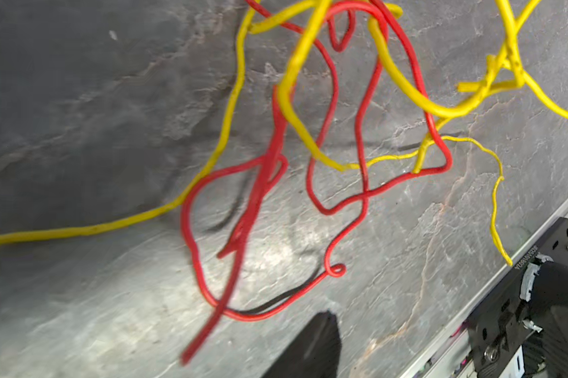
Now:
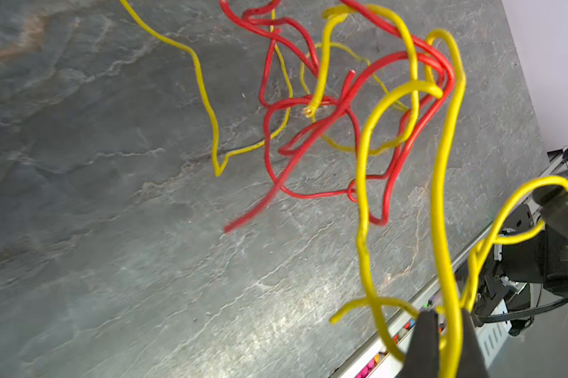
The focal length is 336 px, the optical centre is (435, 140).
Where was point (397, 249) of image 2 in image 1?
[391, 301]
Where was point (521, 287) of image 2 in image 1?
[545, 330]
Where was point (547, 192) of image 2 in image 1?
moved
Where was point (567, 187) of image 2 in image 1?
moved
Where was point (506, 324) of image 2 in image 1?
[518, 372]
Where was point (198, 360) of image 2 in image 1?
out of view
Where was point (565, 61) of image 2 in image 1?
out of view
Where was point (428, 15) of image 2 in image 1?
out of view
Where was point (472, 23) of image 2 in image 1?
out of view
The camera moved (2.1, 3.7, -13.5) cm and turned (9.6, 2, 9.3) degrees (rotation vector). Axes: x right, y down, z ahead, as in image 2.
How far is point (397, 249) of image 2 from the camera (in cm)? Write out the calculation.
In image 1: (391, 301)
Lens distortion: small, but non-square pixels can throw off triangulation
Depth by eye ~ 33.6 cm
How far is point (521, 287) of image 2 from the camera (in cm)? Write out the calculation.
In image 1: (545, 330)
Lens distortion: small, but non-square pixels can throw off triangulation
Depth by eye ~ 46.0 cm
